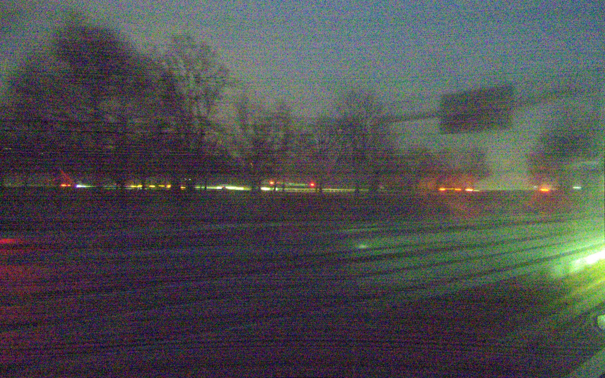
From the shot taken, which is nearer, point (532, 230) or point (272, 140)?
point (532, 230)

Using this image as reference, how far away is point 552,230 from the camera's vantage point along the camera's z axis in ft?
15.4

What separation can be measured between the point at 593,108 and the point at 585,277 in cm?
1435

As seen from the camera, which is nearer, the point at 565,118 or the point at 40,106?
the point at 40,106

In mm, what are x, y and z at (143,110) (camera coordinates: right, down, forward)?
(-10229, -4919, 19661)

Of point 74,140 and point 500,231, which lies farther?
point 74,140

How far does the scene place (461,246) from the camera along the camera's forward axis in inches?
130

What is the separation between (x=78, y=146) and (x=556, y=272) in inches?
887

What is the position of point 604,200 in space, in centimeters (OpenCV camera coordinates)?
(2170, 67, 2250)

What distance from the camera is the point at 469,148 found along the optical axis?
61.3 meters

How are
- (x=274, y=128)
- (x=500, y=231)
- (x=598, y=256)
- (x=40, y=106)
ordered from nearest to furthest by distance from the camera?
1. (x=500, y=231)
2. (x=598, y=256)
3. (x=40, y=106)
4. (x=274, y=128)

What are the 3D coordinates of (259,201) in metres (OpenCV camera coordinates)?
(-5.87, 1.25, 40.60)

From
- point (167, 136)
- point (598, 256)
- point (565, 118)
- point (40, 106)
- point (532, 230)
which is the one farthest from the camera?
point (565, 118)

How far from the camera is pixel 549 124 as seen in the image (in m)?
55.2

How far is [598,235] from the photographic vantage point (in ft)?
19.2

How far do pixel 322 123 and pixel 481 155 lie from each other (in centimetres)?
6746

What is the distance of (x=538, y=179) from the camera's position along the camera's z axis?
68.4 meters

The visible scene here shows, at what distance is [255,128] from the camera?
27118 mm

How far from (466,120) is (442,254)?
1874cm

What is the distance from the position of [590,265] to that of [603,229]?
827 millimetres

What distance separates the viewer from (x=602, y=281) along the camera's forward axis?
505 centimetres

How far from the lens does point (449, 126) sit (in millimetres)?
19894

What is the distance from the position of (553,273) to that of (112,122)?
60.7 feet
